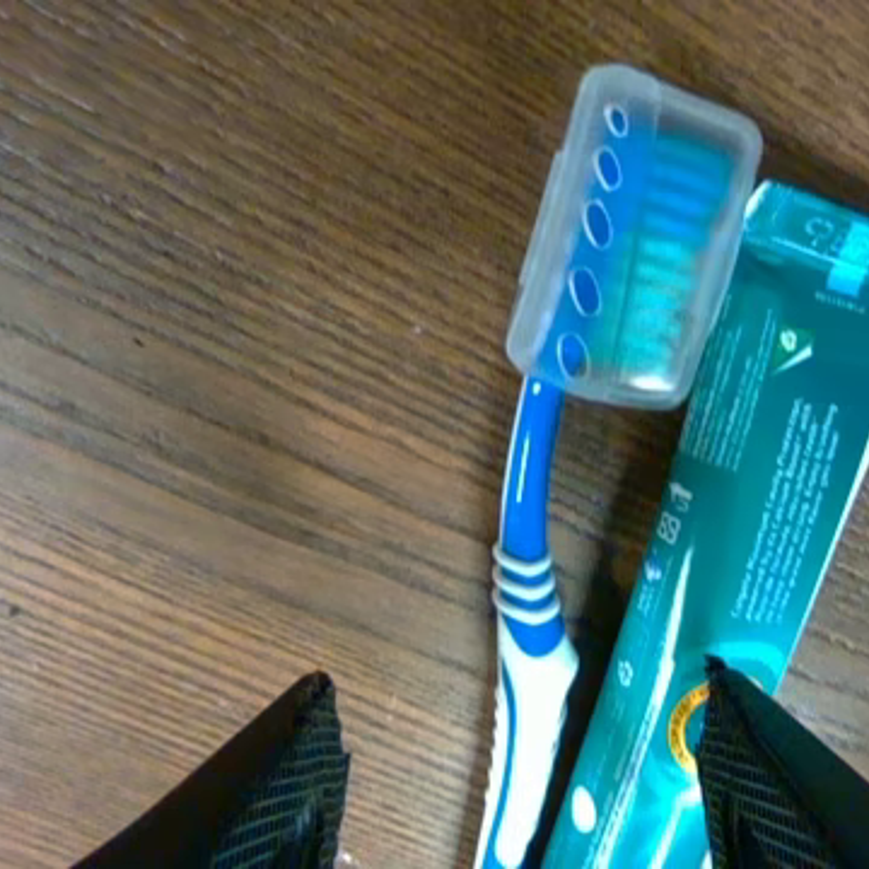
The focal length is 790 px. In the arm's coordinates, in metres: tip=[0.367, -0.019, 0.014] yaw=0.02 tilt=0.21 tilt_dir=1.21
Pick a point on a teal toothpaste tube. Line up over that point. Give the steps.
Teal toothpaste tube: at (841, 286)
Where the gripper would land: (513, 648)
Error right in the image ≈ 0.041 m
Error up in the image ≈ 0.050 m
Image right, in the arm's axes = (cos(yaw), sin(yaw)) = (cos(0.02), sin(0.02)) = (1.000, 0.020)
Image up, in the arm's axes = (-sin(yaw), cos(yaw)) = (-0.020, 1.000)
Move = error right * image right + error up * image up = 0.041 * (1.000, 0.020) + 0.050 * (-0.020, 1.000) = (0.040, 0.051) m
Goal = tip + move = (0.367, -0.019) + (0.040, 0.051) = (0.407, 0.032) m
Distance to move = sqrt(0.040^2 + 0.051^2) = 0.065 m
Lined up before the move (within 0.02 m)? 0.065 >= 0.02, so no
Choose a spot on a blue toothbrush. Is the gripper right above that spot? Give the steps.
Blue toothbrush: at (636, 240)
Where the gripper would land: (513, 648)
Error right in the image ≈ 0.013 m
Error up in the image ≈ 0.056 m
Image right, in the arm's axes = (cos(yaw), sin(yaw)) = (cos(0.02), sin(0.02)) = (1.000, 0.020)
Image up, in the arm's axes = (-sin(yaw), cos(yaw)) = (-0.020, 1.000)
Move = error right * image right + error up * image up = 0.013 * (1.000, 0.020) + 0.056 * (-0.020, 1.000) = (0.012, 0.056) m
Goal = tip + move = (0.367, -0.019) + (0.012, 0.056) = (0.379, 0.037) m
Distance to move = sqrt(0.012^2 + 0.056^2) = 0.057 m
Lined up (within 0.02 m)? 0.057 >= 0.02, so no
